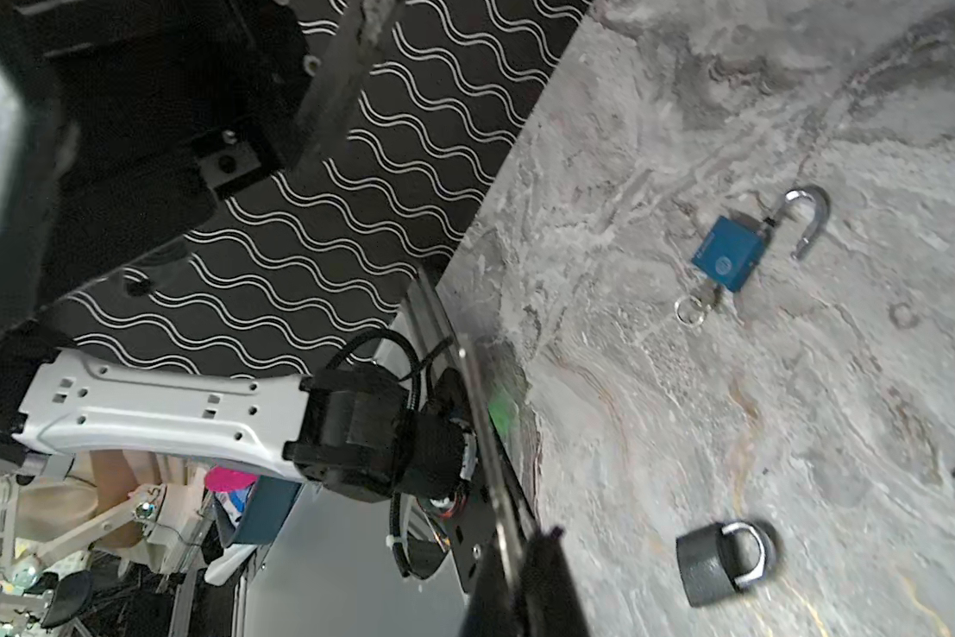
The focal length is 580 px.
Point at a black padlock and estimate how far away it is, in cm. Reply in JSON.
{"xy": [719, 564], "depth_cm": 28.7}
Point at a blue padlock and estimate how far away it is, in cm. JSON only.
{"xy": [730, 255], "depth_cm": 35.1}
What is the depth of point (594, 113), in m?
0.558
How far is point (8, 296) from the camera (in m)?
0.107
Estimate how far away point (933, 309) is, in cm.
26.2
